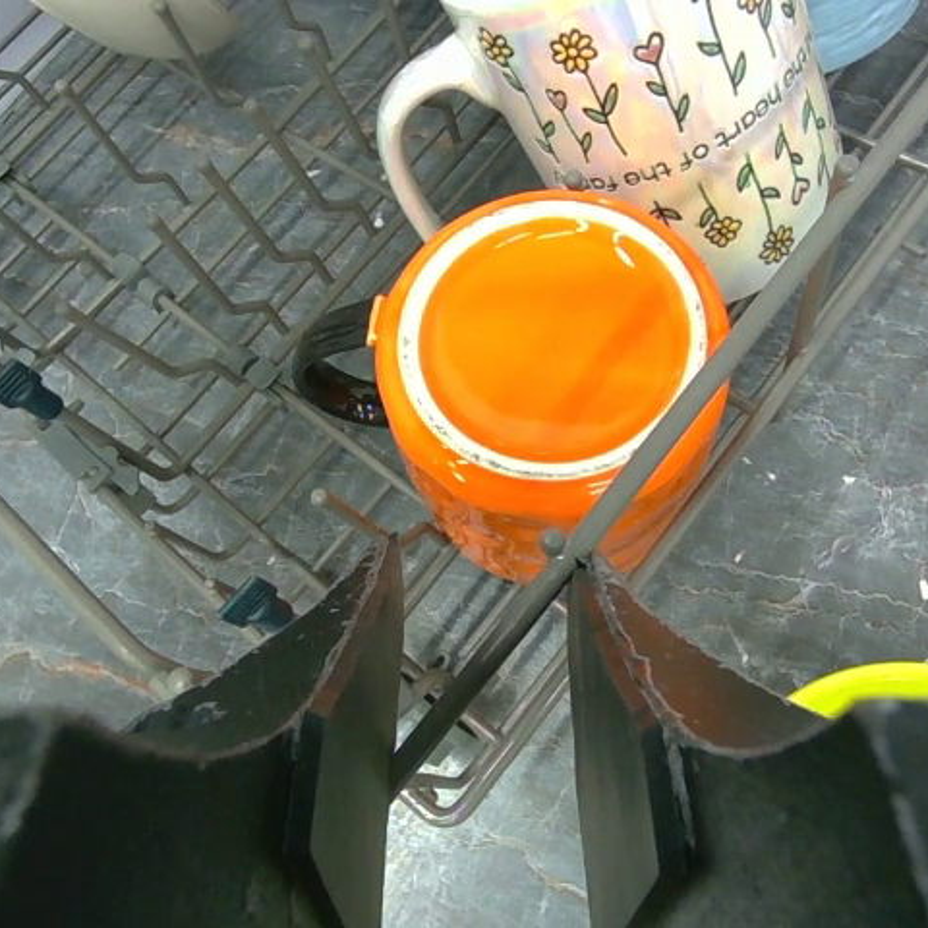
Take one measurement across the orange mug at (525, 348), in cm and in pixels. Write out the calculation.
True span ≈ 8.3 cm
Edge pixels: (406, 469), (651, 221)
Apparent span = √((651 - 406)² + (469 - 221)²) = 349 px
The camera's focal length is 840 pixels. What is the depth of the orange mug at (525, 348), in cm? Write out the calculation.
Distance = focal length · true span / apparent span = 840 · 8.3 / 349 = 20.0 cm
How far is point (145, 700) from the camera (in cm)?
32.0
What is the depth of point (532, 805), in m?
0.280
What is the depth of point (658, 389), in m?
0.185
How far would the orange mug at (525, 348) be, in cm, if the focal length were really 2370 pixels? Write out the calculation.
Distance = focal length · true span / apparent span = 2370 · 8.3 / 349 = 56.4 cm
